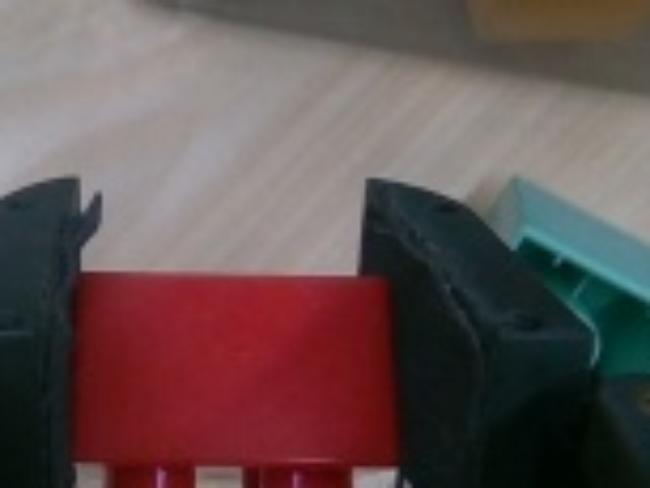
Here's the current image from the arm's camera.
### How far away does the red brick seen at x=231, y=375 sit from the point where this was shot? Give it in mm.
93 millimeters or so.

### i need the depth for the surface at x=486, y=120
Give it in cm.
It's 19.6 centimeters away.

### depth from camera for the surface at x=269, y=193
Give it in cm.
About 17.9 centimeters.

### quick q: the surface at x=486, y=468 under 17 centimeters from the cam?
yes

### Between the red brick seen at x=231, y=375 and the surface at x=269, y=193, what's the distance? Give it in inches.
Roughly 3.5 inches in a straight line.

